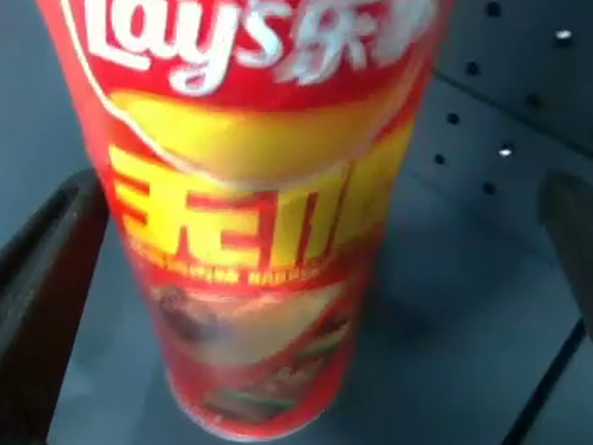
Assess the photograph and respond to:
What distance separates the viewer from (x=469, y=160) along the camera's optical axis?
238 millimetres

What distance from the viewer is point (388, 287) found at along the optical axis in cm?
24.4

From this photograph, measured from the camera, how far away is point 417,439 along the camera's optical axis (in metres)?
0.21

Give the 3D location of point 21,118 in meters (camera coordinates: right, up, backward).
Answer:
(-0.154, 0.059, -0.306)

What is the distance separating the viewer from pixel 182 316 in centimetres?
12.1

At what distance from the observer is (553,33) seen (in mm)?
175

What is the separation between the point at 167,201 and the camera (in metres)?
0.09

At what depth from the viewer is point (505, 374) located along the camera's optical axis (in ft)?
0.72

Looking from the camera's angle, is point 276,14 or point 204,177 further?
point 204,177

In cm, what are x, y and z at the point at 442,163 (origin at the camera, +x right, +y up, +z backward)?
(6.6, 2.7, -25.2)

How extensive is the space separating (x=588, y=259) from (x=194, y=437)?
15.3 cm

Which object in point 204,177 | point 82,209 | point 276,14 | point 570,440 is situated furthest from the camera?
point 570,440

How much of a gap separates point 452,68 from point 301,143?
0.491ft

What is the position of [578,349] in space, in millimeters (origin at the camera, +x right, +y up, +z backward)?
(112, -50, -225)

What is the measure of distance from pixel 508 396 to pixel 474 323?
0.03 meters

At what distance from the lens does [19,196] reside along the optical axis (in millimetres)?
271

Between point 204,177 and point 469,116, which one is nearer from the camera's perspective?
point 204,177

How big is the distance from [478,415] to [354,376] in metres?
0.05

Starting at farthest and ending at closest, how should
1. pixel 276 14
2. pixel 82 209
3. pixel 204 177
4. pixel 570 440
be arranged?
pixel 570 440 → pixel 82 209 → pixel 204 177 → pixel 276 14

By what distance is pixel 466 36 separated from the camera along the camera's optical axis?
0.20m

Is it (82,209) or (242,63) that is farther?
(82,209)

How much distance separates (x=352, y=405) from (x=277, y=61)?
17.1cm

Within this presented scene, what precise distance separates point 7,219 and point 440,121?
0.671 ft
